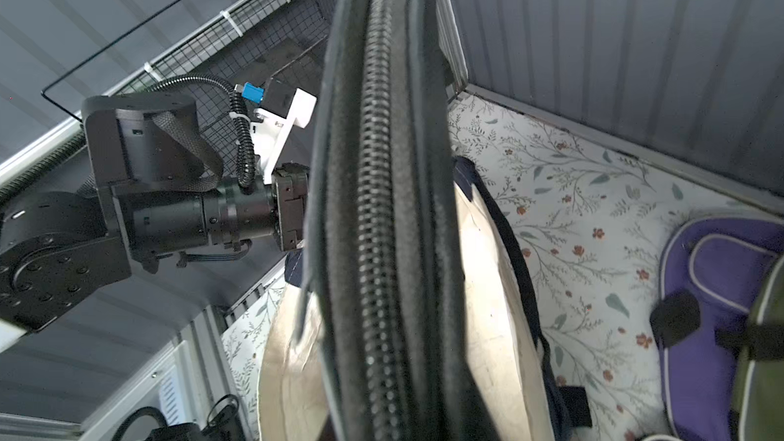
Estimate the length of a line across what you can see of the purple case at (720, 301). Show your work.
Actual size: about 27.1 cm
Edge pixels: (685, 440), (743, 216)
Size in the image = sqrt((743 - 685)^2 + (440 - 216)^2) = 231 px
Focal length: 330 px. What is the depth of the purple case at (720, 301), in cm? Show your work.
Depth = focal length * actual size / size in the image = 330 * 27.1 / 231 = 38.7 cm
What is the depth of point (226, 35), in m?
0.509
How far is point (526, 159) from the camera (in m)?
0.634
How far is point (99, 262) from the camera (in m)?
0.228
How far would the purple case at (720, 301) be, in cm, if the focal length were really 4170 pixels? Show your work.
Depth = focal length * actual size / size in the image = 4170 * 27.1 / 231 = 489.2 cm
